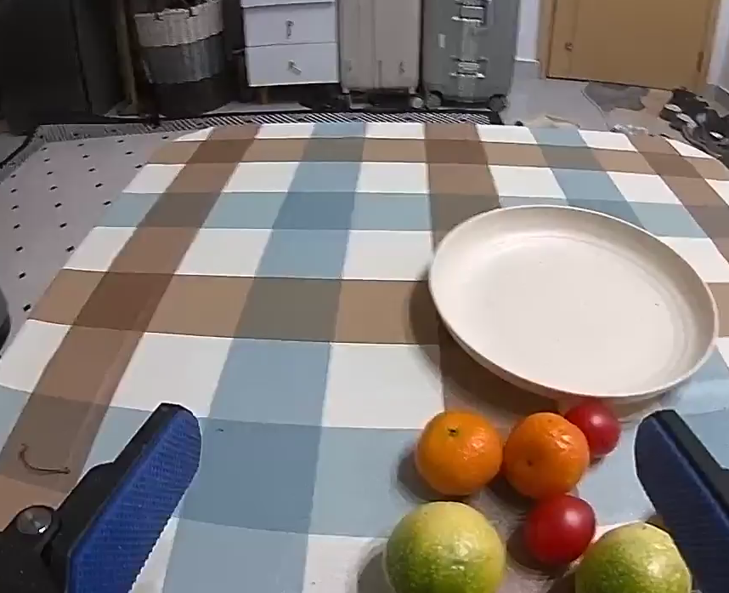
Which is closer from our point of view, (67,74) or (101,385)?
(101,385)

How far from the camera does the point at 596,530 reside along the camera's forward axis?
0.792 ft

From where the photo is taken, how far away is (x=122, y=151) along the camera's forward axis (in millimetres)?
2049

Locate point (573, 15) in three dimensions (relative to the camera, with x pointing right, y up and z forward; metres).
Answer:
(1.102, 1.506, 2.366)

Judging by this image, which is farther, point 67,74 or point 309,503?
point 67,74

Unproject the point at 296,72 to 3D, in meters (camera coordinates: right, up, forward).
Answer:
(-0.310, 0.965, 2.127)

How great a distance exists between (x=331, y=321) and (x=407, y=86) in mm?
1948

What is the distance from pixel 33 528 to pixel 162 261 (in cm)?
44.1

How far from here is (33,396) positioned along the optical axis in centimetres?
34.7

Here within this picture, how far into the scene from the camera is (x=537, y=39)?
2.478 meters

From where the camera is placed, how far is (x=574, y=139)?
0.688 meters

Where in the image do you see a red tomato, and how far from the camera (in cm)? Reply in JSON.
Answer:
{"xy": [595, 428], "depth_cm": 28.6}

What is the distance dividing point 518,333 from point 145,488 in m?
0.339

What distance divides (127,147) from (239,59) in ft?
2.171

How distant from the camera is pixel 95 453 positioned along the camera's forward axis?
1.024ft

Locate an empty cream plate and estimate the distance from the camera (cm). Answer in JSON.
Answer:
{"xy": [573, 305], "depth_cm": 40.9}

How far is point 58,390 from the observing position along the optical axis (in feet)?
1.159

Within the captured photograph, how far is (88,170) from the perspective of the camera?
1.939 m

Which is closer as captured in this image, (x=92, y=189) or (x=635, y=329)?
(x=635, y=329)

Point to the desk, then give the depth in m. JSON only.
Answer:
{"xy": [279, 270], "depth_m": 0.466}
